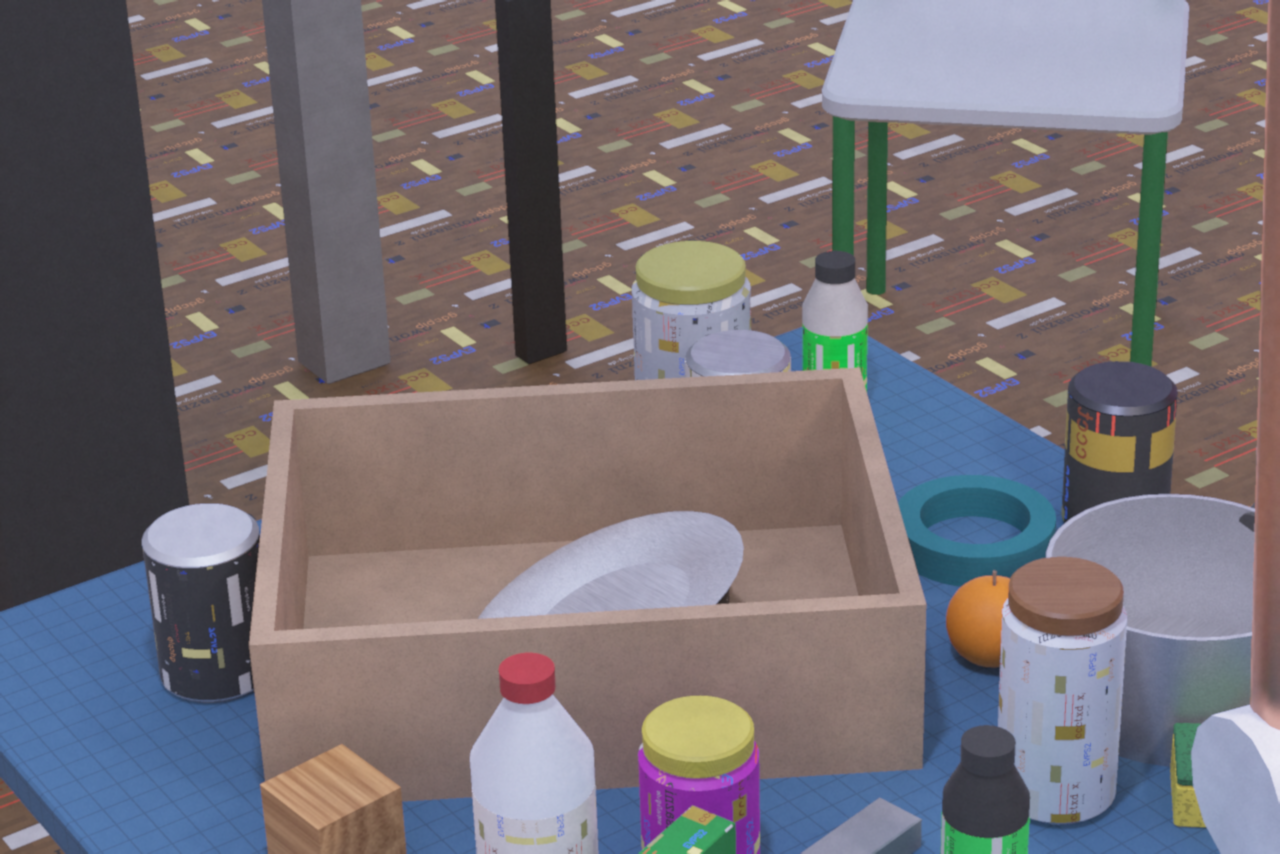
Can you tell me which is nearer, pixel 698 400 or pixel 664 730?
pixel 664 730

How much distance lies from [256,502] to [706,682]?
1933 mm

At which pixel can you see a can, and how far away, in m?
(1117, 435), 1.898 m

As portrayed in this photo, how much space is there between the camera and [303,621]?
6.177 ft

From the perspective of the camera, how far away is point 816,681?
66.56 inches

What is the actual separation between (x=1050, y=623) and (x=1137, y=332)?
6.495 ft

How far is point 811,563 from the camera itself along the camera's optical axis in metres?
1.93

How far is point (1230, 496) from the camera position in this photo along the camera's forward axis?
11.446 ft

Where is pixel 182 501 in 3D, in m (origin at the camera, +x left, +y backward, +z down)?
(0.541, -3.331, 0.088)

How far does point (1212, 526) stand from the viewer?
1.82m

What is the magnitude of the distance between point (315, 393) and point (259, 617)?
6.993 feet

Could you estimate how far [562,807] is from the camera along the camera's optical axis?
1513 mm

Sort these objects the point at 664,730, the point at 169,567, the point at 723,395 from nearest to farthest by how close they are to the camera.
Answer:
the point at 664,730
the point at 169,567
the point at 723,395

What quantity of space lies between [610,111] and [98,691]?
2.88 m

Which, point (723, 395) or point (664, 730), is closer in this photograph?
point (664, 730)

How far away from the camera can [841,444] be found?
1943 mm

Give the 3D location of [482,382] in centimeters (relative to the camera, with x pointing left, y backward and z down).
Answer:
(21.3, -380.6, -6.0)

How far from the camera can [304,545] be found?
75.89 inches
